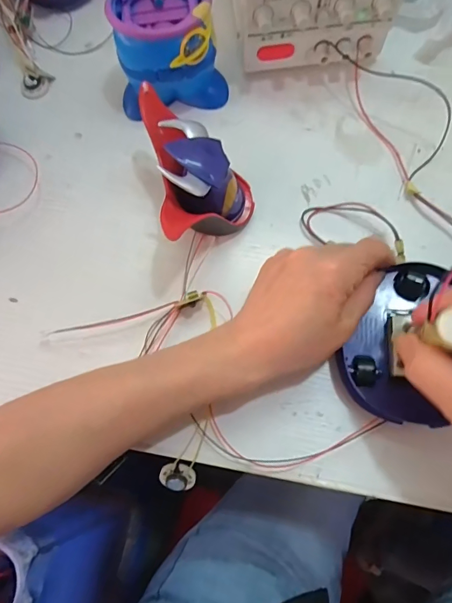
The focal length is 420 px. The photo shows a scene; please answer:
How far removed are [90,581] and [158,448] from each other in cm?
26.1

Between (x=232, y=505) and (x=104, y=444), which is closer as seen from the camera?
(x=104, y=444)

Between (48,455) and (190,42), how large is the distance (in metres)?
0.311

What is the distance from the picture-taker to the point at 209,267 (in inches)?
13.46

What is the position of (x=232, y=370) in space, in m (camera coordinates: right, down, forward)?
(0.004, 0.042, 0.261)

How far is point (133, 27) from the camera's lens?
335 mm

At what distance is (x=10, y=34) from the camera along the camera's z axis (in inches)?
15.86

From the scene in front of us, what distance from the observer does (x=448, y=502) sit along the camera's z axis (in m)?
0.273

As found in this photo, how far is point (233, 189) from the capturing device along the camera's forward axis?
1.078 feet

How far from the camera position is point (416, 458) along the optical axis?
0.944 feet

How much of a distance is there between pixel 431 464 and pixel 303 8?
13.85 inches

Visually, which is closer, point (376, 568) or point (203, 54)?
point (203, 54)

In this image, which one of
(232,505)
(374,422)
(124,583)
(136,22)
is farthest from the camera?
(124,583)

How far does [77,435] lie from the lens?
0.238 metres

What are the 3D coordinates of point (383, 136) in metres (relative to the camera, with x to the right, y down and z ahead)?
(0.137, -0.144, 0.370)

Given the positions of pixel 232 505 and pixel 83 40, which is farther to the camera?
pixel 232 505

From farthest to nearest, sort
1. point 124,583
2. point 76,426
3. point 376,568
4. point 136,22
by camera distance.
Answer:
point 376,568
point 124,583
point 136,22
point 76,426

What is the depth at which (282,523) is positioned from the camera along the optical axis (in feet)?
1.439

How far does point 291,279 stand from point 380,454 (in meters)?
0.141

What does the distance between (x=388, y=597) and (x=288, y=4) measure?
104.2cm

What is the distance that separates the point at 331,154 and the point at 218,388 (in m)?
0.230

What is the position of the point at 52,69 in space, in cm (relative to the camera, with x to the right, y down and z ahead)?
(-16.7, -22.4, 40.9)

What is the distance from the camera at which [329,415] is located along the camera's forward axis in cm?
30.6
